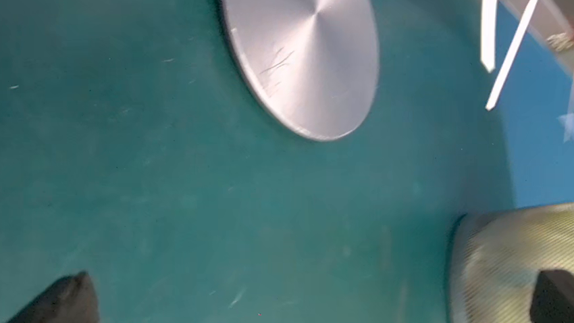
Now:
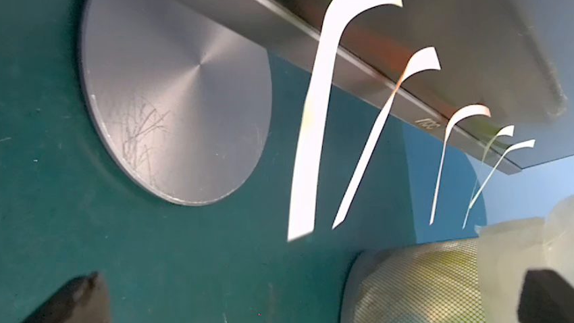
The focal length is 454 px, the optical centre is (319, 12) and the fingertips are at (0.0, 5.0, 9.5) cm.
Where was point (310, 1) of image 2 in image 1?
out of view
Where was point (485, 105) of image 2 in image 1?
out of view
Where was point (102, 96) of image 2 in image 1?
[241, 31]
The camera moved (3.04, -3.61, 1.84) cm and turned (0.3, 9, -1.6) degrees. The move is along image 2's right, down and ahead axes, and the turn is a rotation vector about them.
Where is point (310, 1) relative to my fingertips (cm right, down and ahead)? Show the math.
Match in image 1: out of view, so can't triangulate
Depth by eye ≈ 13.1 cm
Right of the camera = (x - centre x) * depth / focal length = (310 - 319) * 13.1 / 454 = -0.3 cm
Down from the camera = (y - centre y) * depth / focal length = (1 - 12) * 13.1 / 454 = -0.3 cm
From the fingertips = (right, down, depth) - fingertips = (-0.3, -0.3, 13.1) - (0.0, 5.0, 9.5) = (-0.3, -5.3, 3.6) cm
Between the fingers? no
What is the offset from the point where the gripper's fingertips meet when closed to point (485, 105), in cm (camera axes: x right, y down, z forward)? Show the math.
Match in image 1: out of view, so can't triangulate
Depth by eye ≈ 23.9 cm
Right of the camera ≈ 8.8 cm
Down from the camera ≈ 4.6 cm
From the fingertips = (right, down, depth) - fingertips = (8.8, 4.6, 23.9) - (0.0, 5.0, 9.5) = (8.8, -0.4, 14.4) cm
Between the fingers? no
